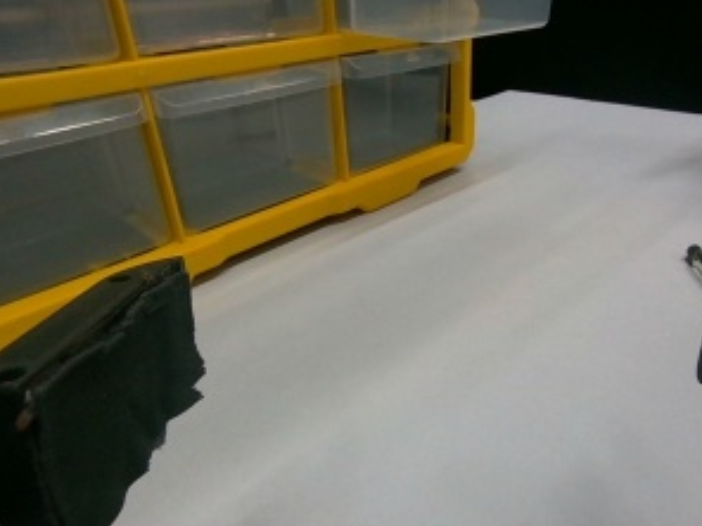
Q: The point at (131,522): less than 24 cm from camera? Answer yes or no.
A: yes
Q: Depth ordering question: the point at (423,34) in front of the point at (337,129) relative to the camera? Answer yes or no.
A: yes
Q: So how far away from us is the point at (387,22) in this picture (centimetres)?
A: about 29.2 cm
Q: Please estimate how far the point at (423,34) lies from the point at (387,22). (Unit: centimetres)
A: about 2.1 cm
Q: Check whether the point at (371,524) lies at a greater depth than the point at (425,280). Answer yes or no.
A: no
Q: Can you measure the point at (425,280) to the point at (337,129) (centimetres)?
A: about 12.4 cm
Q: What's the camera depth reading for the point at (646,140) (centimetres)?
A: about 47.4 cm
